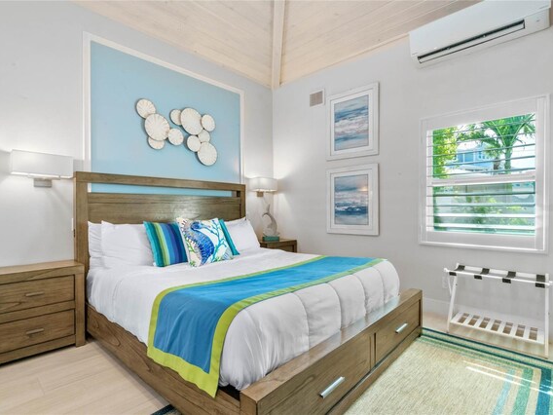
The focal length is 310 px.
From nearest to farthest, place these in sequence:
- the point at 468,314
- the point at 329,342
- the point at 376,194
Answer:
1. the point at 329,342
2. the point at 468,314
3. the point at 376,194

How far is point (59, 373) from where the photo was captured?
1978mm

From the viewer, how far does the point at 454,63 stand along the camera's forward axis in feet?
10.2

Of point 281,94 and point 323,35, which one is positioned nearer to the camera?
point 323,35

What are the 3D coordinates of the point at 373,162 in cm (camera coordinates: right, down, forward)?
(111, -52, 365)

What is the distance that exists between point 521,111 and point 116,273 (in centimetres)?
357

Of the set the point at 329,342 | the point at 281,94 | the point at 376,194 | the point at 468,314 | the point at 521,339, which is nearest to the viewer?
the point at 329,342

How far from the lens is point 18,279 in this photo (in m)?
2.09

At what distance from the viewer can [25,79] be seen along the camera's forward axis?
248cm

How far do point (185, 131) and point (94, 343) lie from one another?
7.54ft

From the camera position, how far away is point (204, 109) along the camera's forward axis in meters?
3.76

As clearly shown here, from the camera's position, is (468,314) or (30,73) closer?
(30,73)

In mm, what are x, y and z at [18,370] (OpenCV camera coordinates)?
(-1730, 1091, 2010)

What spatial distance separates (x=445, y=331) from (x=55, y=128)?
3806 millimetres

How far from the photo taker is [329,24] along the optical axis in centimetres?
355

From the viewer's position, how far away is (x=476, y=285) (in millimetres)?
2989

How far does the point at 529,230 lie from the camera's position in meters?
2.74

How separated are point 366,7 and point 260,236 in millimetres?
2935

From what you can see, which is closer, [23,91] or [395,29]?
[23,91]

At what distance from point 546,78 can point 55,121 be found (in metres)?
4.14

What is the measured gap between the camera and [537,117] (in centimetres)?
269

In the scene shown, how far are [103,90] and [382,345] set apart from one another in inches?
126

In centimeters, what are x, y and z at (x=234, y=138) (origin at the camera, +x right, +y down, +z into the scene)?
(-57, -91, 411)
